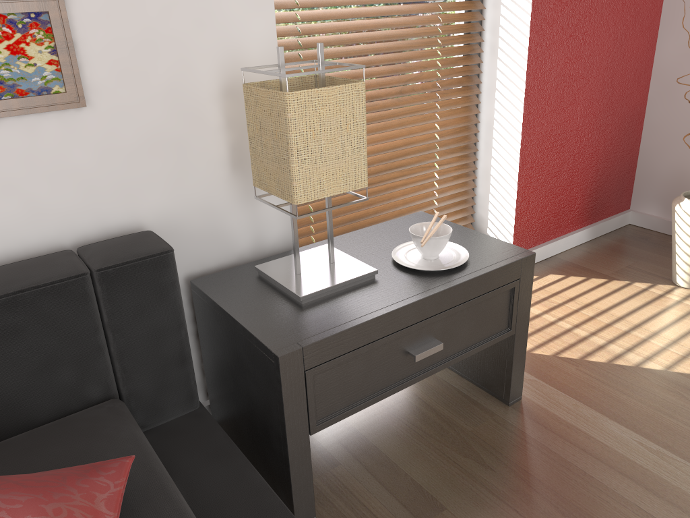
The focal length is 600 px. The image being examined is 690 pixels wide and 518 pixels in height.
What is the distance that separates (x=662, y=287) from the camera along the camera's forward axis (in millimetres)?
2123

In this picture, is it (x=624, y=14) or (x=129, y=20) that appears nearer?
(x=129, y=20)

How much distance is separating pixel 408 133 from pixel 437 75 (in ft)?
0.72

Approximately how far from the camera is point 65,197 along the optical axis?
1.18 metres

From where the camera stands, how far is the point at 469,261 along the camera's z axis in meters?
1.38

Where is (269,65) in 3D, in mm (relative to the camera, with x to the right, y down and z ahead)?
(-152, -391, 1209)

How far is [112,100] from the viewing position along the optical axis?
1175 millimetres

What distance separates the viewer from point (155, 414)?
1.24 m

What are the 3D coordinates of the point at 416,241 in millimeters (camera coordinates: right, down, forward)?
(162, -39, 1360)

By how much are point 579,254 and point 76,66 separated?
1.97m

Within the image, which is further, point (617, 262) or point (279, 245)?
point (617, 262)

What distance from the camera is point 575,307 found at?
2021 millimetres

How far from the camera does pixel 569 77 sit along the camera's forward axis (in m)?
2.15

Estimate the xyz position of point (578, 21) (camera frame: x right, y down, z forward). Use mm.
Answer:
(813, -827, 2082)

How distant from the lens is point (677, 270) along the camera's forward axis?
211 centimetres

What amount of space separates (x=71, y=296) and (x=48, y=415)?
235 millimetres

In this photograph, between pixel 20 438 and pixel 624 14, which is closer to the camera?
pixel 20 438

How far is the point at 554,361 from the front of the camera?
5.69 feet

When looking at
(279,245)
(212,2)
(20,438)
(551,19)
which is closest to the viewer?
(20,438)

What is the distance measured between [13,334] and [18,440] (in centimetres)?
19

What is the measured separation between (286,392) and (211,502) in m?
0.23

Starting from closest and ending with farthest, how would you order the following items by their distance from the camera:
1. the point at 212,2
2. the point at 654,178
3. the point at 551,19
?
the point at 212,2, the point at 551,19, the point at 654,178

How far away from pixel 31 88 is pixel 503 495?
1241mm
